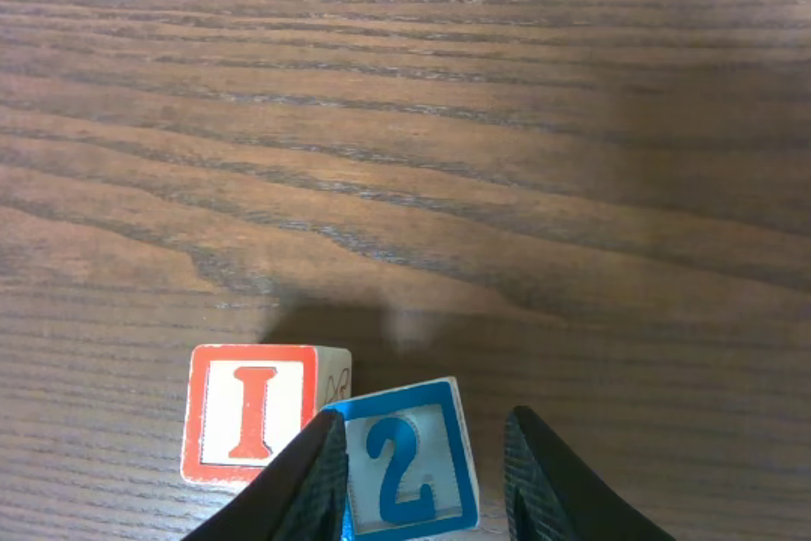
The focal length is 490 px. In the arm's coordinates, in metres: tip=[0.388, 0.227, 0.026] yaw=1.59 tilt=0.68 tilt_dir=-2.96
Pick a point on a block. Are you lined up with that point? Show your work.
Block: at (265, 385)
Spot straight below the gripper: (421, 445)
Gap right in the image ≈ -0.035 m
Gap up in the image ≈ 0.012 m
Image right, in the arm's axes = (cos(yaw), sin(yaw)) = (cos(1.59), sin(1.59)) = (-0.019, 1.000)
Image up, in the arm's axes = (-sin(yaw), cos(yaw)) = (-1.000, -0.019)
Move = gap right · image right + gap up · image up = -0.035 · (-0.019, 1.000) + 0.012 · (-1.000, -0.019) = (-0.011, -0.035) m
New position = tip + move = (0.388, 0.227) + (-0.011, -0.035) = (0.377, 0.192) m
Distance to move = √((-0.011)² + (-0.035)²) = 0.037 m
Lined up (within 0.02 m)? 0.037 ≥ 0.02, so no
